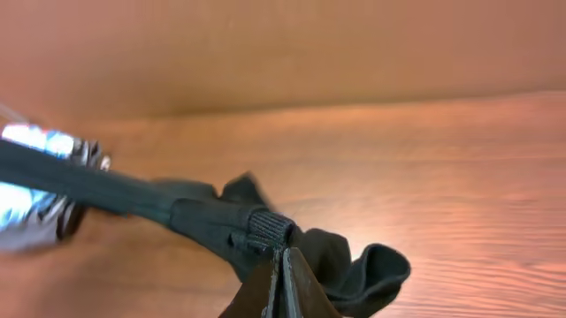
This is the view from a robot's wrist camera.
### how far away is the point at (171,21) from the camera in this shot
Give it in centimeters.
58 cm.

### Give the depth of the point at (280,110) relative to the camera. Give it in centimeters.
76 cm.

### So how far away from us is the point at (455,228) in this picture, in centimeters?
52 cm.

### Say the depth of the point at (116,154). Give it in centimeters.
79 cm.

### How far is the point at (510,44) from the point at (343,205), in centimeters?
47 cm.

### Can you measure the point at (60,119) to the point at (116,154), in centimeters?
28 cm.

